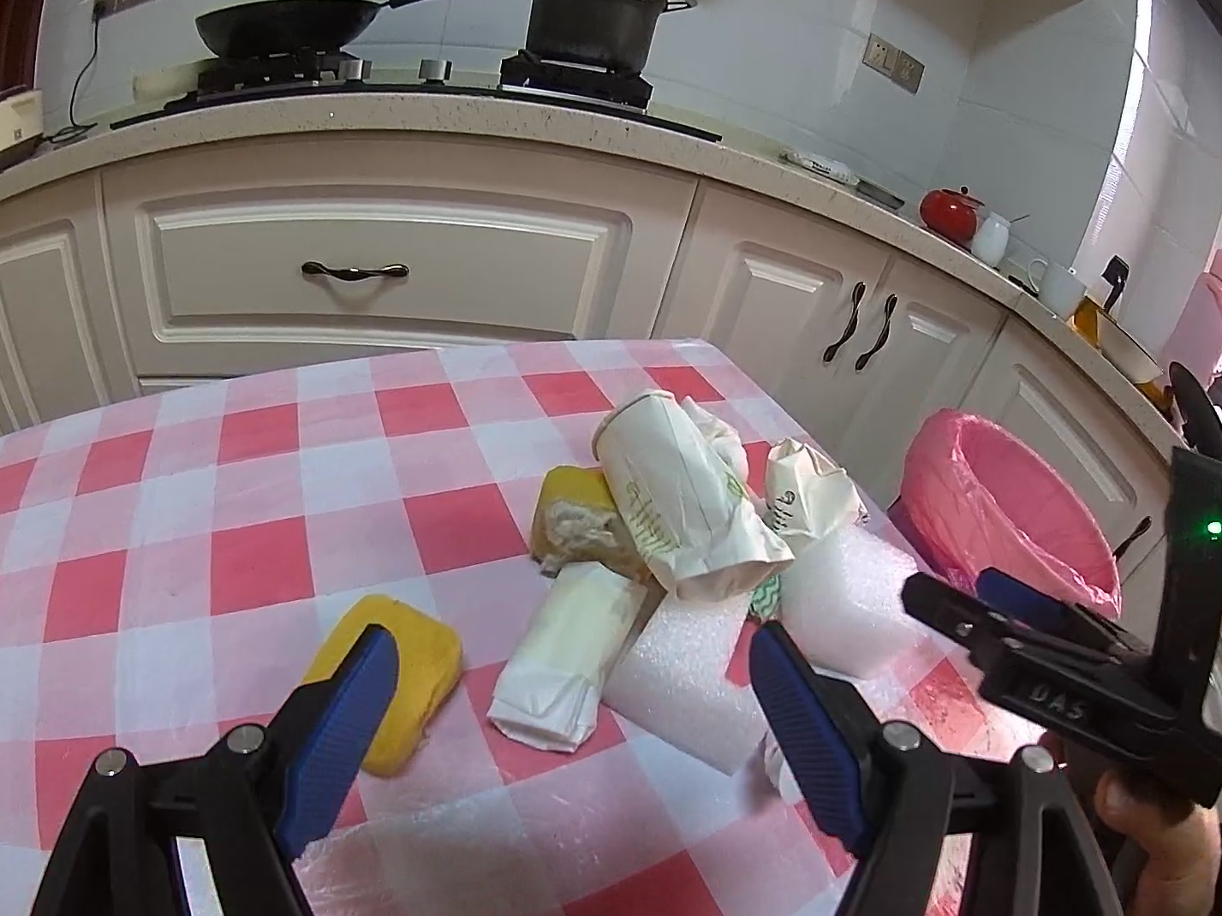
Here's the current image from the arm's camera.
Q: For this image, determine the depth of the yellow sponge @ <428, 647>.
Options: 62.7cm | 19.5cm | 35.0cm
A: 19.5cm
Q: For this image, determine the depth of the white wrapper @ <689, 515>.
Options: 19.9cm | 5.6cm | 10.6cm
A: 19.9cm
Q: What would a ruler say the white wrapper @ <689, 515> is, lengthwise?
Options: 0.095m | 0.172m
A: 0.095m
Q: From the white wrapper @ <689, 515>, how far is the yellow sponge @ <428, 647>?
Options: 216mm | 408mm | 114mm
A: 114mm
